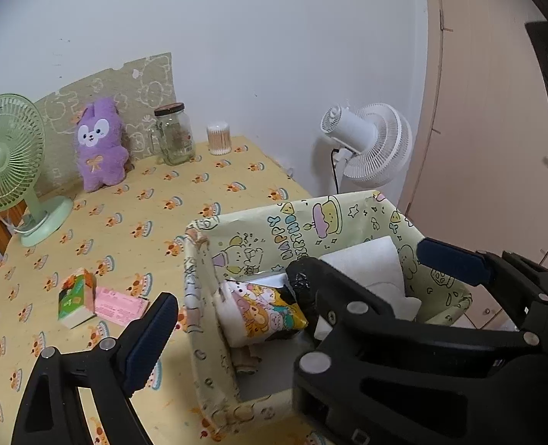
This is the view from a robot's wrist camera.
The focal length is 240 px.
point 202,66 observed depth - 50 centimeters
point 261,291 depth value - 19 centimeters
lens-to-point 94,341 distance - 19 centimeters
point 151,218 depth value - 36 centimeters
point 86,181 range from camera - 43 centimeters
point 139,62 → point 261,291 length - 60 centimeters
